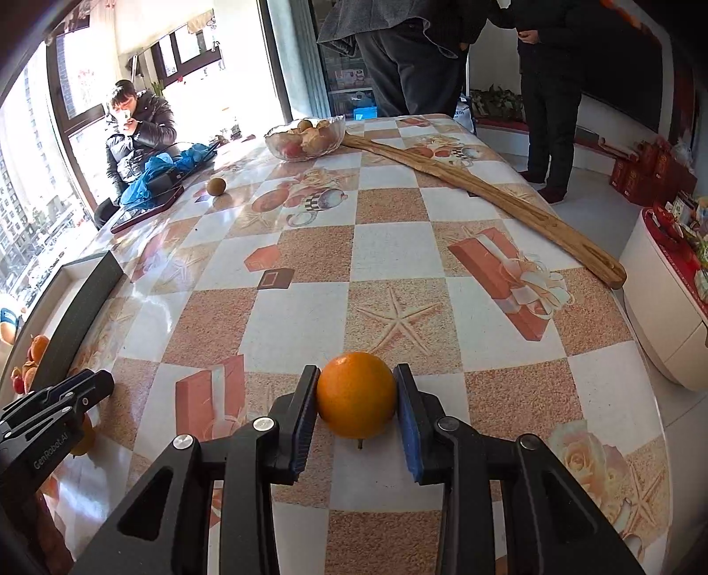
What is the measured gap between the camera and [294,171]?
1.073 feet

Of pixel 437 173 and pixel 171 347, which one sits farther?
pixel 437 173

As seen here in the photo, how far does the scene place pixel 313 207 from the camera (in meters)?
0.247

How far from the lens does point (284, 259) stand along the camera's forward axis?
20.0 centimetres

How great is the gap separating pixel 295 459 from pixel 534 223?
22.4 centimetres

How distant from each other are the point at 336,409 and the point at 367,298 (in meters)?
0.085

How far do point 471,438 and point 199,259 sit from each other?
0.246m

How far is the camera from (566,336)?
0.125 meters

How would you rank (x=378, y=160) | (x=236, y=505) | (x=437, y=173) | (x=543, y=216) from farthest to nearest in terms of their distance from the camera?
(x=378, y=160) > (x=437, y=173) > (x=543, y=216) > (x=236, y=505)

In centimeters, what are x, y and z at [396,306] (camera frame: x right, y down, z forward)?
(2.3, 0.2, 15.9)

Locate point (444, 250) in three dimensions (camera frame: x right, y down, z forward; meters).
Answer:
(0.063, -0.037, 0.187)

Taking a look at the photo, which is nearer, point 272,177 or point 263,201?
point 263,201

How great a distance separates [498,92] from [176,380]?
2.284 m

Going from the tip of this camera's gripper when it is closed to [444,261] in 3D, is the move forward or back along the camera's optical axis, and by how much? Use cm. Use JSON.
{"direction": "forward", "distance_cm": 4.9}

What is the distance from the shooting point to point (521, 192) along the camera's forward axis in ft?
0.738

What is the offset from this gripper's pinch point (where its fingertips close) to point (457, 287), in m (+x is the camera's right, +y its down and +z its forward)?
(0.062, -0.046, 0.033)

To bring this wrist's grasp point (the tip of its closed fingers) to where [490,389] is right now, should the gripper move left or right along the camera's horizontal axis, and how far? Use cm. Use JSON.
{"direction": "right", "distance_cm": 6.5}

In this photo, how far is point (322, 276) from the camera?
0.600ft

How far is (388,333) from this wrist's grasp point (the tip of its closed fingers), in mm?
31

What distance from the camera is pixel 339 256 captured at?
195mm

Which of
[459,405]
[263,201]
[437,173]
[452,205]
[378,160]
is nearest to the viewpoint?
[459,405]

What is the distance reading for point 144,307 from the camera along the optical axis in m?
0.189

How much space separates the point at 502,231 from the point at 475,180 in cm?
7.5

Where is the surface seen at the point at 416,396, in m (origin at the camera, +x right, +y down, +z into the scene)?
(0.021, 0.033, 0.090)

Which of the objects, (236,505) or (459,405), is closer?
(236,505)

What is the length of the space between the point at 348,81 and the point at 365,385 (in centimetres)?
194.6

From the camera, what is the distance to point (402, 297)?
6.39 inches
